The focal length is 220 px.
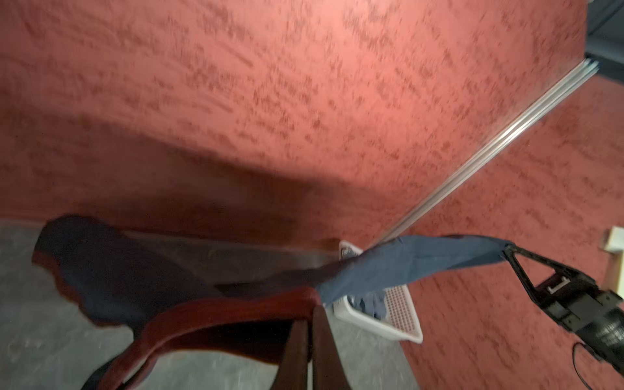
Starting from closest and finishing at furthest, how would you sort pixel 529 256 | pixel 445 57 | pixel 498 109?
pixel 529 256 < pixel 445 57 < pixel 498 109

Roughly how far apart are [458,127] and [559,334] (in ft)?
1.869

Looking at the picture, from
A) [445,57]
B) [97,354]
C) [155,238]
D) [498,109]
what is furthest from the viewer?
[498,109]

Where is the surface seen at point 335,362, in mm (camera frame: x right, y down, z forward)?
(8, 47, 65)

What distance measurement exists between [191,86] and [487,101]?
73.6 cm

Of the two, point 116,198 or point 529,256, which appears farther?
point 116,198

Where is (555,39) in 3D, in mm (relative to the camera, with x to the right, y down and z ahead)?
(585, -344, 519)

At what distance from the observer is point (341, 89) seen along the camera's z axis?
45.5 cm

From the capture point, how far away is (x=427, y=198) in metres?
0.886

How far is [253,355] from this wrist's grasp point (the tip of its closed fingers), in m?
0.030

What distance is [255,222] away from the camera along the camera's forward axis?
0.683 m

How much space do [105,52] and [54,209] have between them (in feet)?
1.179

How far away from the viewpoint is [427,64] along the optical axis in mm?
469

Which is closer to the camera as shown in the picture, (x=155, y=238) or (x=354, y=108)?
(x=354, y=108)

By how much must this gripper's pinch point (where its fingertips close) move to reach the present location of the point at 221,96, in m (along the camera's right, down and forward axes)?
(-0.161, -0.217, 0.304)

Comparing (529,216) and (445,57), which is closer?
(445,57)

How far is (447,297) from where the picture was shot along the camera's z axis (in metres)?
0.770

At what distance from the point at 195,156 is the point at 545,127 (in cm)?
99.1

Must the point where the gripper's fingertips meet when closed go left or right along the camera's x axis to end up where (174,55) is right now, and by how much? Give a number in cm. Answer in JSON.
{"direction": "left", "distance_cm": 20.8}

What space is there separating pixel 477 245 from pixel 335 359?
0.396 meters

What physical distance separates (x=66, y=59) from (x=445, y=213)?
105.0 centimetres

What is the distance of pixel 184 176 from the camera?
494 millimetres

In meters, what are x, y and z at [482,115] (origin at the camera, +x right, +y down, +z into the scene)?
(0.506, -0.213, 0.639)

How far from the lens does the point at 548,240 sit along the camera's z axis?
618mm

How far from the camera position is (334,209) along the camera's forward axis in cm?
75.6

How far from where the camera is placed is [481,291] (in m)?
0.702

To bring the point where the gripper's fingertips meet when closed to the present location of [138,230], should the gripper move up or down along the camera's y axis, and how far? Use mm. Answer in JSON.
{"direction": "down", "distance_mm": 37}
